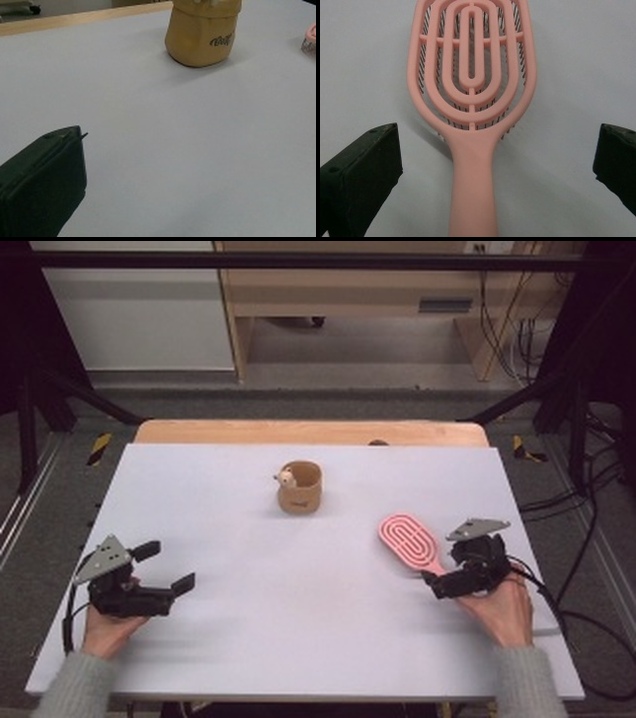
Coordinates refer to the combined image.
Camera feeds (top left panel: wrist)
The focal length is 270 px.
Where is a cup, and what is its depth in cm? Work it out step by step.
Pixel: (203, 25)
Endpoints: (171, 12), (236, 25)
Span in the image = √((236 − 171)² + (25 − 12)²) = 66 px
Real span ≈ 7.5 cm
Distance = focal length × real span / span in the image = 270 × 7.5 / 66 = 30.7 cm
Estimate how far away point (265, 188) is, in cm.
19.5
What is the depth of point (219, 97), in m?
0.280
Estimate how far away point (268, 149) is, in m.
0.227
